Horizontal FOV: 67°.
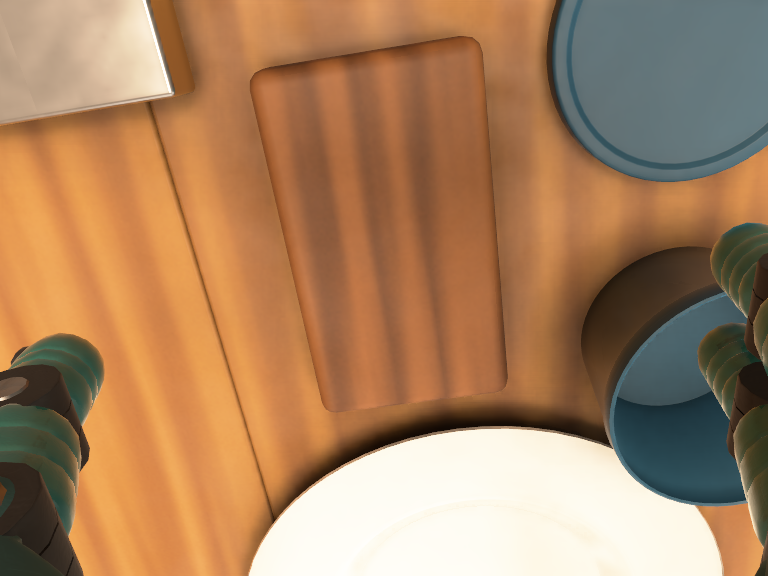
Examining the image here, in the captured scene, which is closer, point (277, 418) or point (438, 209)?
point (438, 209)

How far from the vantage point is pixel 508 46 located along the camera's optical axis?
21.2 centimetres

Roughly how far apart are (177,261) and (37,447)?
0.161 meters

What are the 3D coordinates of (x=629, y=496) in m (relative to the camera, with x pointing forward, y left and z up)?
(0.274, -0.116, -0.099)

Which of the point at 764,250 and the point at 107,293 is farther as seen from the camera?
the point at 107,293

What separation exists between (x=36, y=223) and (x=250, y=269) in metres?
0.089

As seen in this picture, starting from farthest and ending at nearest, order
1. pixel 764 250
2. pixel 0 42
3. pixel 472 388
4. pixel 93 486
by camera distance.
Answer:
1. pixel 93 486
2. pixel 472 388
3. pixel 0 42
4. pixel 764 250

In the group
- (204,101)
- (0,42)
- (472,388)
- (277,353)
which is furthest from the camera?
(277,353)

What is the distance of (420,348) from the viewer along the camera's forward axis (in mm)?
232

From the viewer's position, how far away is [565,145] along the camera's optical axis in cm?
22.6

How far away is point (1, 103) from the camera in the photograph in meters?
0.196

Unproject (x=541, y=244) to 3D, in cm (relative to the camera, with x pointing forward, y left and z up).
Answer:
(24.2, -6.6, 1.8)

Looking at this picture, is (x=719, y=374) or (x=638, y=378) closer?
(x=719, y=374)

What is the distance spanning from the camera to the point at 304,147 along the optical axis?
200 millimetres

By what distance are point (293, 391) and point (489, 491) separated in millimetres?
104

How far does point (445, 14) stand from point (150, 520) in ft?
0.916

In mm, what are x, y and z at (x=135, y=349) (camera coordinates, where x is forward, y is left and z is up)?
(262, 112, -28)

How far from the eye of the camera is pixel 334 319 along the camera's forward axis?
22.7cm

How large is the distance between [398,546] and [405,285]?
0.159 metres

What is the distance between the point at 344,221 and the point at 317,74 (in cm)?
5.1

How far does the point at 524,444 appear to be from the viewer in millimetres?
262

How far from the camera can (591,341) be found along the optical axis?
23.9 centimetres

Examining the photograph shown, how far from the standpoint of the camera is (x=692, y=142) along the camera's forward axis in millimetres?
218
